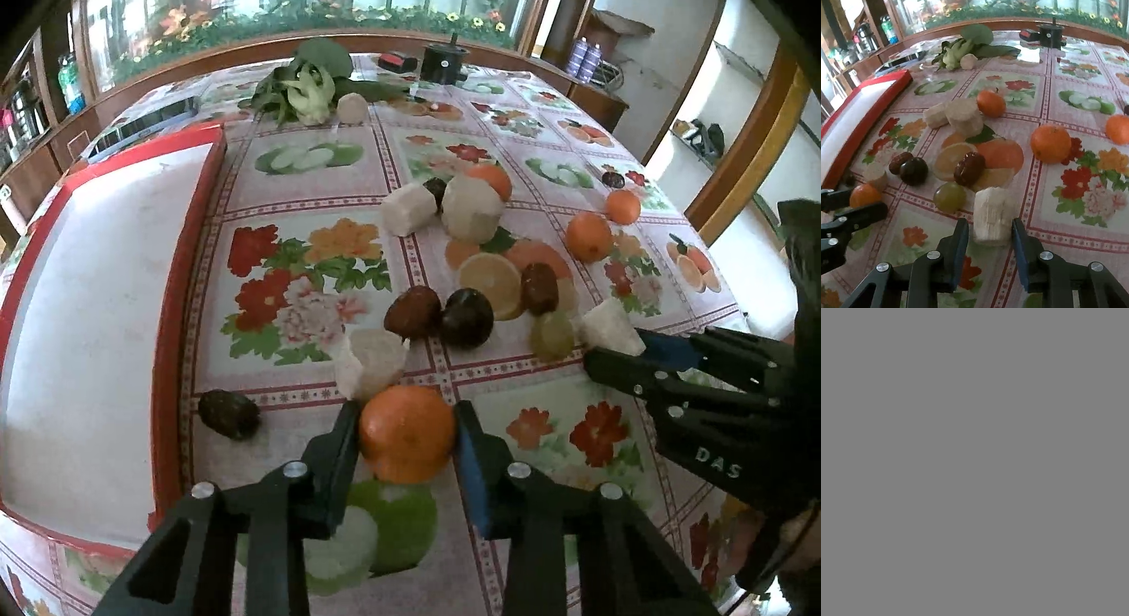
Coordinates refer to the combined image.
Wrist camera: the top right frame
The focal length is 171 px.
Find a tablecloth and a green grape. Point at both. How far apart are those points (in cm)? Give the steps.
Tablecloth: at (1086, 224), depth: about 11.8 cm
Green grape: at (949, 197), depth: about 12.9 cm
Difference in the image plane: about 11.2 cm
Depth difference = 12.9 - 11.8 = 1.1 cm
Distance = sqrt(difference in the image plane^2 + depth difference^2) = sqrt(11.2^2 + 1.1^2) = 11.3 cm
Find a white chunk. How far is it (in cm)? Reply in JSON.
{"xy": [992, 216], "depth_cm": 10.8}
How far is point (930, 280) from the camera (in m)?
0.061
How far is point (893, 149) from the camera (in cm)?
19.0
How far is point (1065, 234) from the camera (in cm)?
11.8
